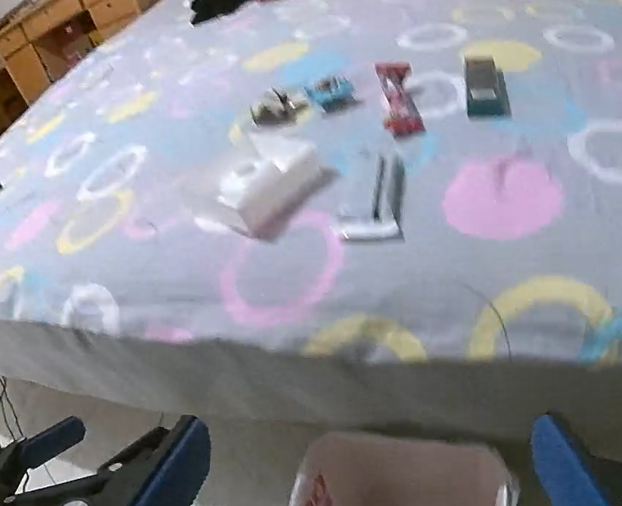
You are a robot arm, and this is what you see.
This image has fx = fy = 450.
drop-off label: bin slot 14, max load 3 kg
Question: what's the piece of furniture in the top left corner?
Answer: A wooden desk with drawers

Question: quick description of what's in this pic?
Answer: A bed with a grey sheet patterned with colourful circles has several small items on it, with an open bin in front and dark and blue gripper parts at the lower edges.

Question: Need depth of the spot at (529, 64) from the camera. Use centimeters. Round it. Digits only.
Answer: 48

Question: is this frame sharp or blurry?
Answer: It's fairly blurry, with soft edges on most of the objects.

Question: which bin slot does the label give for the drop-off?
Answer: The label gives bin slot 14.

